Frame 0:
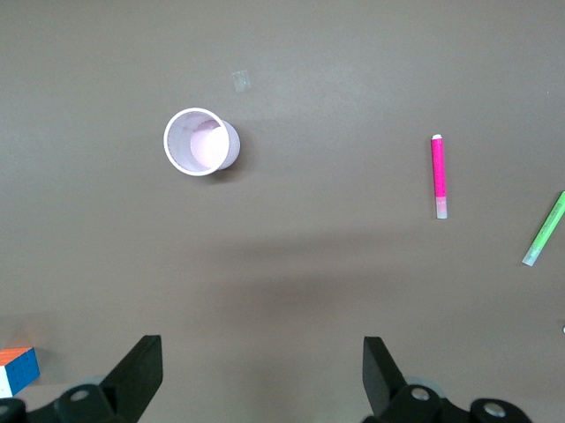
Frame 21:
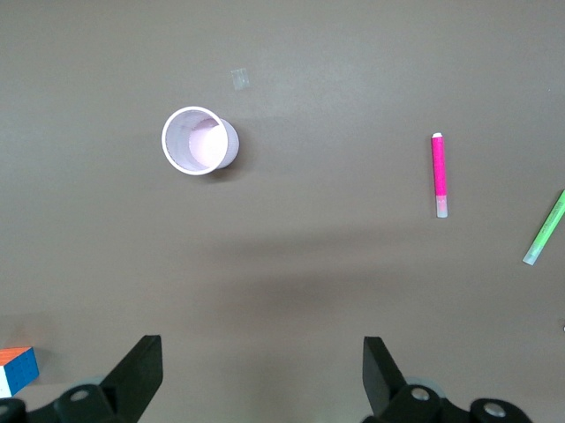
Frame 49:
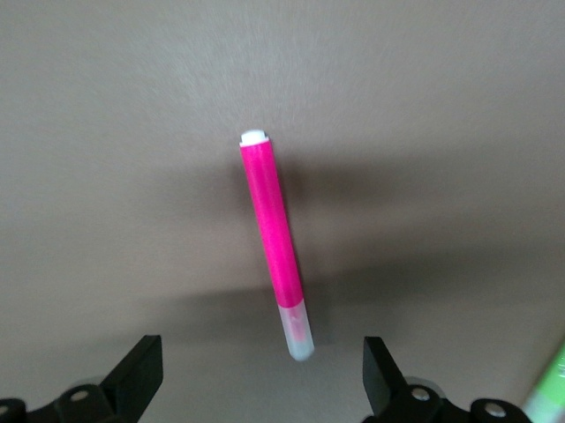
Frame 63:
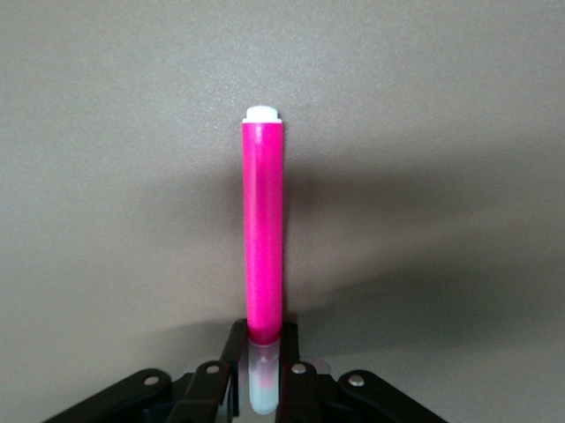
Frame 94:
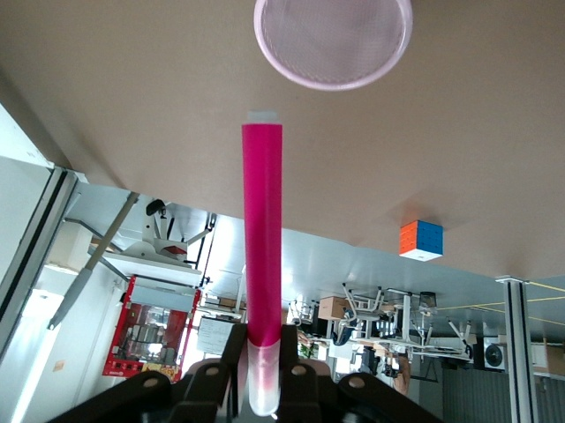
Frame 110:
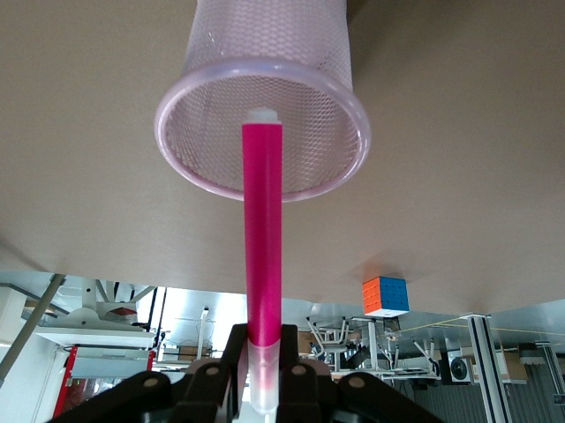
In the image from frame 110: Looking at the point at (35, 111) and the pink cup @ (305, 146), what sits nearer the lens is the pink cup @ (305, 146).
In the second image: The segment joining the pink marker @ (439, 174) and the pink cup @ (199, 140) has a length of 38.1 cm.
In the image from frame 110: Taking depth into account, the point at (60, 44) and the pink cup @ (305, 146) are 16.5 cm apart.
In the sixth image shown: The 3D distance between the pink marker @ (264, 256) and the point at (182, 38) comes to 15.3 cm.
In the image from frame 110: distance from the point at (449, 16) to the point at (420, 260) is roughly 41.9 cm
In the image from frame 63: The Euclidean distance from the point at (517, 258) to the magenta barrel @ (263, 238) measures 10.6 cm.
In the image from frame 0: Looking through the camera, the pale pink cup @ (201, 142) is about 55.0 cm away.
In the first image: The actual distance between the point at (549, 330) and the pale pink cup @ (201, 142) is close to 65.8 cm.
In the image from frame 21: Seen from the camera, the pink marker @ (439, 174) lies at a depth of 52.8 cm.
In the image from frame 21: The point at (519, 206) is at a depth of 53.6 cm.
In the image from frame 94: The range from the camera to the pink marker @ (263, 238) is 12.3 cm.
